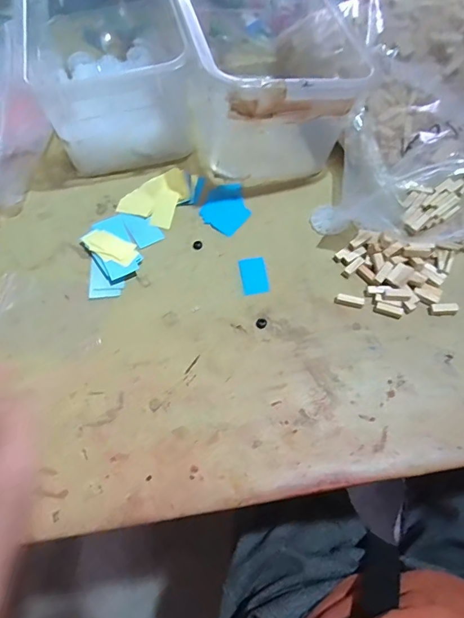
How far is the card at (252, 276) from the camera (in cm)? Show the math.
Opposite edges: (250, 257), (257, 294)
Physical span ≈ 3.9 cm
Apparent span = √((257 - 250)² + (294 - 257)²) = 38 px
Focal length ≈ 420 px
Distance = focal length × physical span / apparent span = 420 × 3.9 / 38 = 43.1 cm
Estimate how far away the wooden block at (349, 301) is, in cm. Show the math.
Opposite edges: (334, 297), (364, 304)
Physical span ≈ 3.0 cm
Apparent span = √((364 - 334)² + (304 - 297)²) = 31 px
Distance = focal length × physical span / apparent span = 420 × 3.0 / 31 = 40.6 cm
